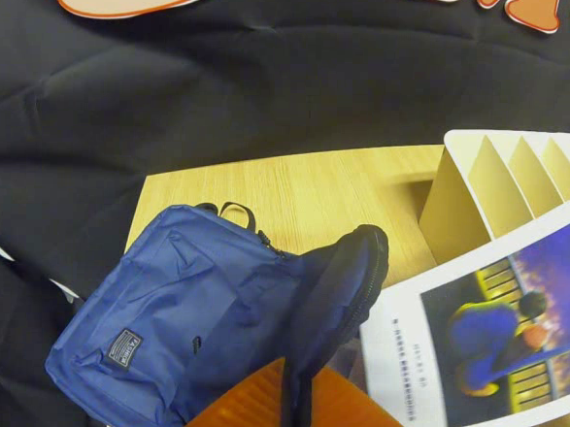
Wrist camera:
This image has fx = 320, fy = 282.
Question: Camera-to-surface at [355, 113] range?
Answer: Measured from the camera, the surface at [355, 113] is 0.543m away.

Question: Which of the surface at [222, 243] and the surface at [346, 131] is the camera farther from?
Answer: Comparing how far the surface at [222, 243] and the surface at [346, 131] are from the camera, the farther is the surface at [346, 131].

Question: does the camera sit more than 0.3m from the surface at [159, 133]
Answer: Yep

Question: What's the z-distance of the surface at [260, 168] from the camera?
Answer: The image puts the surface at [260, 168] at a depth of 0.631m.

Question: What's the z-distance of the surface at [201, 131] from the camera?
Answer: The depth of the surface at [201, 131] is 0.543m.

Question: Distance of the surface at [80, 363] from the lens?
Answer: The distance from the camera to the surface at [80, 363] is 0.239m.

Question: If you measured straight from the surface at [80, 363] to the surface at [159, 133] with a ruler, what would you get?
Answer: The direct distance between the surface at [80, 363] and the surface at [159, 133] works out to 0.447m.

